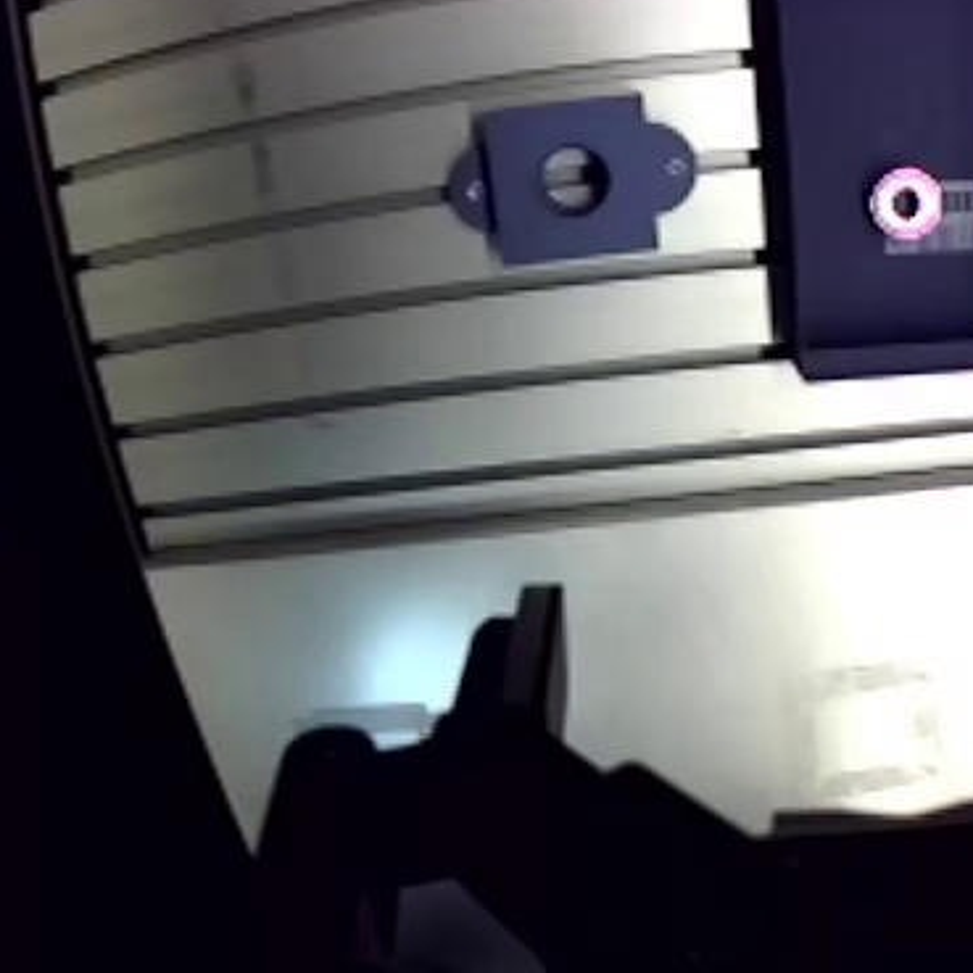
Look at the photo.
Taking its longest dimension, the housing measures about 0.12 m.
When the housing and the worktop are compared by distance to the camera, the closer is the housing.
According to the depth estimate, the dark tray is 0.50 m from the camera.
